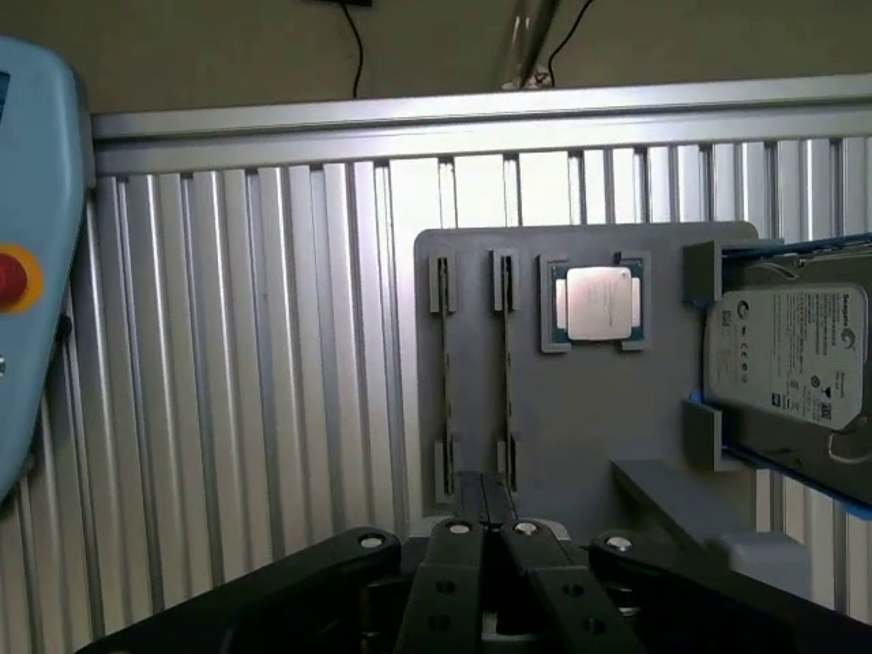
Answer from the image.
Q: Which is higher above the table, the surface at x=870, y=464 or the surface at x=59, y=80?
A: the surface at x=870, y=464
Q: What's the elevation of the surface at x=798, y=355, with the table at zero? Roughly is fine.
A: around 10 centimetres
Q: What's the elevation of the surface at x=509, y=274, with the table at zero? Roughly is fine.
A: around 3 centimetres
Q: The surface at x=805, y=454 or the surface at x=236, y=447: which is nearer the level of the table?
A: the surface at x=236, y=447
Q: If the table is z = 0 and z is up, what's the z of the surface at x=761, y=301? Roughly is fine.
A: around 7 centimetres
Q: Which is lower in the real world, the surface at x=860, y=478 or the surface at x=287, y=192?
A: the surface at x=287, y=192
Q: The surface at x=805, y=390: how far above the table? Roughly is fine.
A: around 10 centimetres
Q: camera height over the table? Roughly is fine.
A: around 33 centimetres
